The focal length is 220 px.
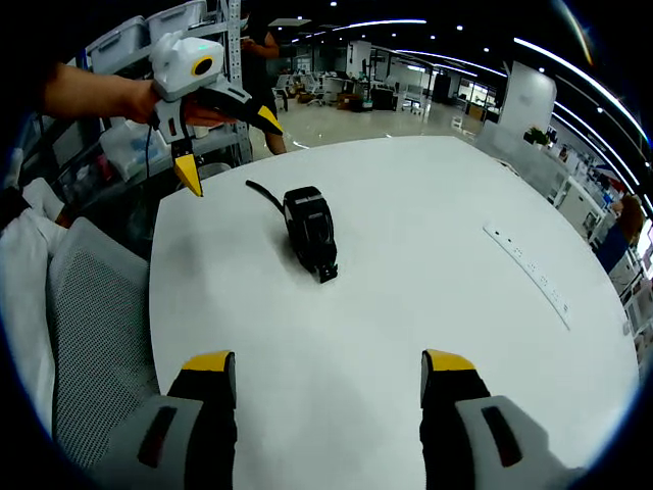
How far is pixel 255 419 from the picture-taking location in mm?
155

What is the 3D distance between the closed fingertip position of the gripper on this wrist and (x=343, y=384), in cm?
9.2

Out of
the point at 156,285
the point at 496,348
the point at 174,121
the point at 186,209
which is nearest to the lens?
the point at 174,121

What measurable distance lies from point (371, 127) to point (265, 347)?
374.5cm

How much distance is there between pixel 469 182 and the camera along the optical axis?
483 millimetres

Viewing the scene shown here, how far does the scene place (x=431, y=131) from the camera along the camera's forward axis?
335.2 centimetres

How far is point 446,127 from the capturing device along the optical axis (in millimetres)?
3747

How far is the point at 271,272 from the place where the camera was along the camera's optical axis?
0.896 feet

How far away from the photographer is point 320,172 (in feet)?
1.483

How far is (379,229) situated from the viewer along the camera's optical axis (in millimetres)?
333

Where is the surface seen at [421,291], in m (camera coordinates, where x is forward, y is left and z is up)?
(0.259, -0.118, -0.051)

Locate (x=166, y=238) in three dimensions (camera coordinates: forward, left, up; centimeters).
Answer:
(31.1, 29.8, 2.5)

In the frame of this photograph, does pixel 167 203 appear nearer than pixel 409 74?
Yes

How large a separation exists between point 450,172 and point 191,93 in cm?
61.0

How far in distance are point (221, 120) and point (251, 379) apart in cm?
31.4

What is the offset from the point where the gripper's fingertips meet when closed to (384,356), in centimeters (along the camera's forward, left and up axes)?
(7.9, -5.2, -4.9)

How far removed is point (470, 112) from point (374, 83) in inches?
108.92

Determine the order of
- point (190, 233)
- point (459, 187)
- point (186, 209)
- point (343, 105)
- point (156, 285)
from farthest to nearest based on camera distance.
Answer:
point (343, 105) → point (459, 187) → point (186, 209) → point (190, 233) → point (156, 285)

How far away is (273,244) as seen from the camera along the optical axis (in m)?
0.306

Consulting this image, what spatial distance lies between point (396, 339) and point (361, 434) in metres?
0.111

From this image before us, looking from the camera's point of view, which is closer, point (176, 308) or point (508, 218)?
point (176, 308)

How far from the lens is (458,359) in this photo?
0.075m

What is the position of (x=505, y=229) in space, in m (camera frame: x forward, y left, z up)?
(0.360, -0.386, 0.051)

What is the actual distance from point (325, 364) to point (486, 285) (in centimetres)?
25.9

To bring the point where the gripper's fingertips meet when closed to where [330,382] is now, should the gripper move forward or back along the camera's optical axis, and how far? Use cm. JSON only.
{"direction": "forward", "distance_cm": 6.1}

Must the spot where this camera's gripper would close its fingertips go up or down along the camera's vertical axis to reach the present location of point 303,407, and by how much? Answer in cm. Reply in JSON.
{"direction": "down", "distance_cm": 8.8}

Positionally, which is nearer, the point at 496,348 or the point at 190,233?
the point at 496,348
